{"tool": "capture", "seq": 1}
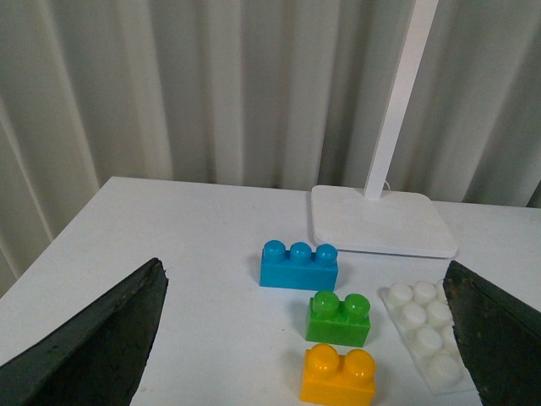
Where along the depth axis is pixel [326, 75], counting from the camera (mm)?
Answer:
581
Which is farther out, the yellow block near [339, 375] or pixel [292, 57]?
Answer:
pixel [292, 57]
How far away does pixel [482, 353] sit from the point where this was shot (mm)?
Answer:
83
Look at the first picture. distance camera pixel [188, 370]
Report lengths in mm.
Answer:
339
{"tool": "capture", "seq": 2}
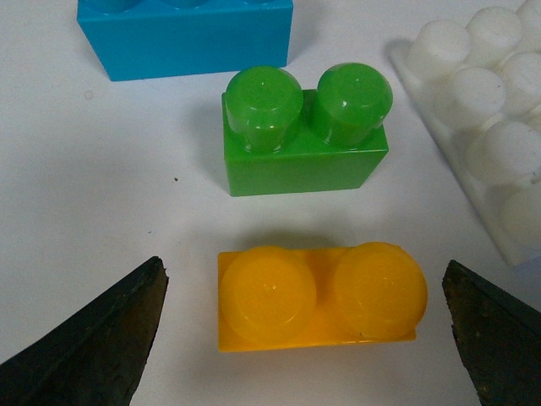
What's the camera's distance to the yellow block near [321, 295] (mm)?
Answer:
102
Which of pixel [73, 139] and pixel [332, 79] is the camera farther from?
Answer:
pixel [73, 139]
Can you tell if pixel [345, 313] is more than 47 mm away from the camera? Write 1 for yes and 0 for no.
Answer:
1
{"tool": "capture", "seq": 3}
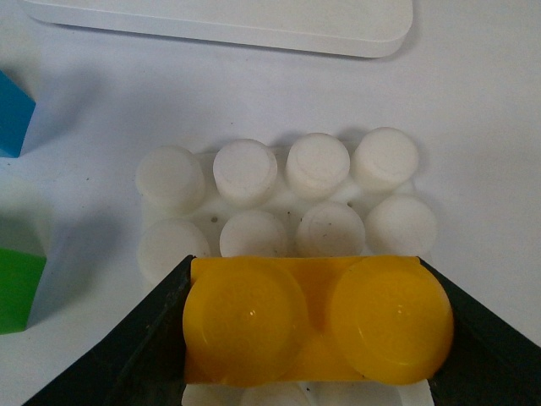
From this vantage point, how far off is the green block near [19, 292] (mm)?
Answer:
128
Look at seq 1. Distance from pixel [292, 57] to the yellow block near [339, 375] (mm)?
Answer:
505
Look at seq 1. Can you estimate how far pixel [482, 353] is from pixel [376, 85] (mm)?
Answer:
588
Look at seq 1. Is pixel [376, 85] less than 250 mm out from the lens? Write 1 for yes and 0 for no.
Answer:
0
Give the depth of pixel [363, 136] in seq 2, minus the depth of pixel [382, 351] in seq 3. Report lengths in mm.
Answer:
53
